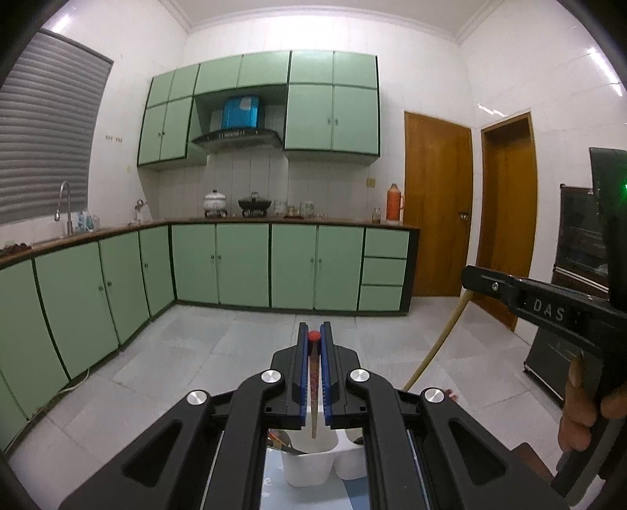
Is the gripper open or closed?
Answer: The gripper is mostly closed, with a narrow gap between its fingers.
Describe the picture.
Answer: A black gripper is in front of a white container in a tiled kitchen with green cabinets, a range hood, a stove and wooden doors.
Please identify which of point column 305, row 152 and the white two-compartment holder located at column 310, row 470 is nearest the camera.
Answer: The closer one is the white two-compartment holder located at column 310, row 470.
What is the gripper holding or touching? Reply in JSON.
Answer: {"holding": "a thin upright stick-like object with a reddish-brown top"}
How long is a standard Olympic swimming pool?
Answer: An Olympic swimming pool is 50 metres long.
Distance from camera: which is greater, point column 244, row 347 or point column 282, row 162?
Answer: Looks like point column 282, row 162.
